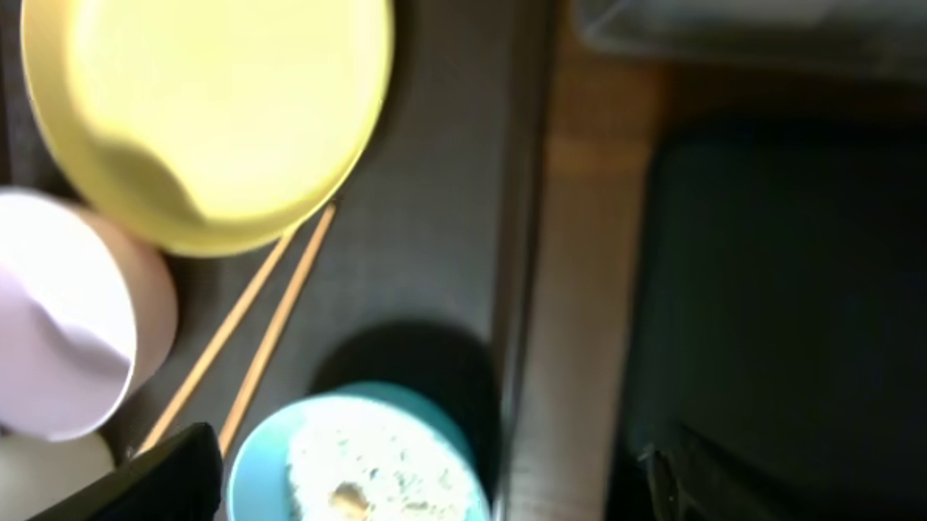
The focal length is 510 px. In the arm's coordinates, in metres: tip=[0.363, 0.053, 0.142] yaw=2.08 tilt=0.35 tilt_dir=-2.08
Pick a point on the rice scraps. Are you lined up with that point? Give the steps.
Rice scraps: at (380, 479)
Where the gripper would land: (487, 312)
Offset right in the picture ≈ -0.050 m
Offset up in the picture ≈ -0.085 m
Picture right, in the arm's axes = (cos(yaw), sin(yaw)) = (cos(2.08), sin(2.08)) = (-0.487, 0.873)
Picture up, in the arm's axes = (-sin(yaw), cos(yaw)) = (-0.873, -0.487)
Move = offset right * picture right + offset up * picture up = -0.050 * (-0.487, 0.873) + (-0.085) * (-0.873, -0.487) = (0.099, -0.002) m
Target = tip + move = (0.363, 0.053) + (0.099, -0.002) = (0.462, 0.051) m
Distance to move = sqrt(0.099^2 + (-0.002)^2) = 0.099 m
Lined up (within 0.02 m)? 0.099 >= 0.02, so no
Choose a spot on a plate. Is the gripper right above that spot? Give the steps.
Plate: at (211, 108)
Where the gripper would land: (487, 312)
Offset right in the picture ≈ -0.139 m
Offset up in the picture ≈ 0.098 m
Picture right, in the arm's axes = (cos(yaw), sin(yaw)) = (cos(2.08), sin(2.08)) = (-0.487, 0.873)
Picture up, in the arm's axes = (-sin(yaw), cos(yaw)) = (-0.873, -0.487)
Move = offset right * picture right + offset up * picture up = -0.139 * (-0.487, 0.873) + 0.098 * (-0.873, -0.487) = (-0.018, -0.169) m
Target = tip + move = (0.363, 0.053) + (-0.018, -0.169) = (0.345, -0.116) m
Distance to move = sqrt((-0.018)^2 + (-0.169)^2) = 0.170 m
Lined up (within 0.02 m)? 0.170 >= 0.02, so no
